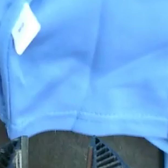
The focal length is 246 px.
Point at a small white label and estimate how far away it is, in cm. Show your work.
Location: (25, 27)
Endpoints: (15, 50), (33, 14)
Apparent size = √((33 - 15)² + (50 - 14)²) = 40 px
True size ≈ 2.2 cm
Distance = focal length · true size / apparent size = 246 · 2.2 / 40 = 13.5 cm
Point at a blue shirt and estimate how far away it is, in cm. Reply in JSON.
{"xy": [124, 58], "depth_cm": 16.2}
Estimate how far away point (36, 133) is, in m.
0.176
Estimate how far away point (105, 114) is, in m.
0.174
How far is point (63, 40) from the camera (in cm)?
14.9
